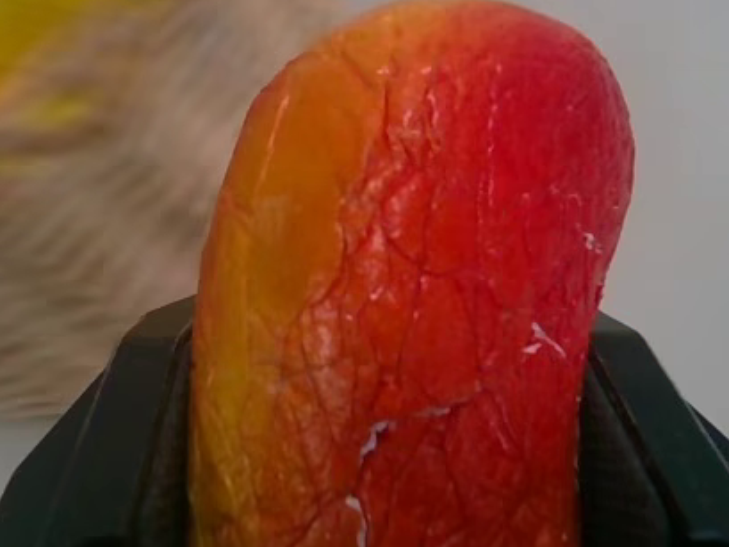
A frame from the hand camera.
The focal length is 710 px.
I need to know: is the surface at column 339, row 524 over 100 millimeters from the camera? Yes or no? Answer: No.
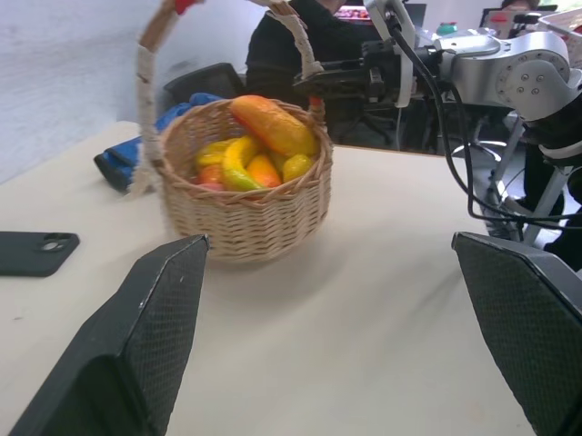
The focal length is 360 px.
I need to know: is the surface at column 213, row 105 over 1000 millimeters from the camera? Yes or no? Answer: No.
